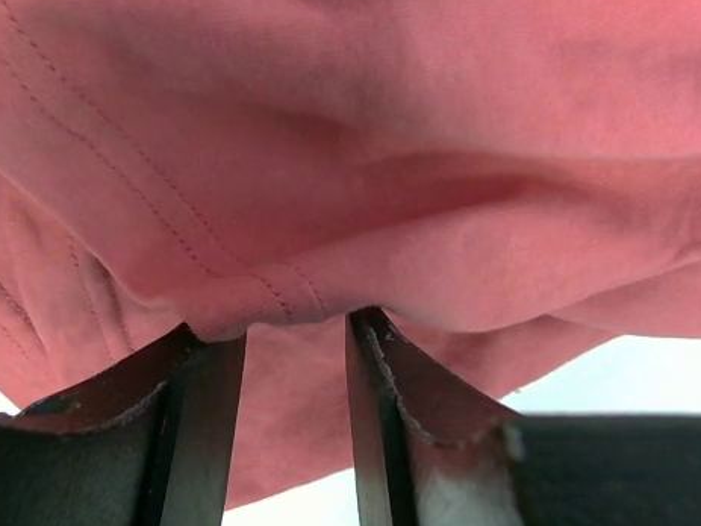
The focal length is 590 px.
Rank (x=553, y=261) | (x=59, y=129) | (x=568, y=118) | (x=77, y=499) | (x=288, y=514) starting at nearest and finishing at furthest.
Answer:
(x=77, y=499) < (x=59, y=129) < (x=568, y=118) < (x=553, y=261) < (x=288, y=514)

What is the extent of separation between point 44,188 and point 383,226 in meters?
0.068

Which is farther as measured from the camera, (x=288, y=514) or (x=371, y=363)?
(x=288, y=514)

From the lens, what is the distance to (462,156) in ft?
0.413

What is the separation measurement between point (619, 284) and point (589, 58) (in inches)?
2.58

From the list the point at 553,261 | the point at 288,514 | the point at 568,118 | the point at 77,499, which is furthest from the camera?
the point at 288,514

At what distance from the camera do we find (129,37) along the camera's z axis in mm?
91

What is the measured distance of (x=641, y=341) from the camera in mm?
223

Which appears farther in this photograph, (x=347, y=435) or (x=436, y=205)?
(x=347, y=435)

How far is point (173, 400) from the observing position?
0.272ft

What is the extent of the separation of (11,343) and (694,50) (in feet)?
0.562

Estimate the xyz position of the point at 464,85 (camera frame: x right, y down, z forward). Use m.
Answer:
(0.021, -0.032, 0.107)

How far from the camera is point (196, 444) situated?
96 millimetres

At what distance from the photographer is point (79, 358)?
5.74 inches

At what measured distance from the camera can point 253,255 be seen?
0.122 m

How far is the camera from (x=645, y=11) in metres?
0.120

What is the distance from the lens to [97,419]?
6.7cm

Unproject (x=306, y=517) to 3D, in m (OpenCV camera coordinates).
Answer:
(-0.017, 0.096, 0.229)

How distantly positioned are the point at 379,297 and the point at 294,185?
0.030 m

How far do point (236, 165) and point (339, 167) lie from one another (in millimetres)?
21

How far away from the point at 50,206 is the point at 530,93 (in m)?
0.093

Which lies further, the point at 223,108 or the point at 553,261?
the point at 553,261

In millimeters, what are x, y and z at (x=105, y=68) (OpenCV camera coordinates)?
(-41, -32, 95)
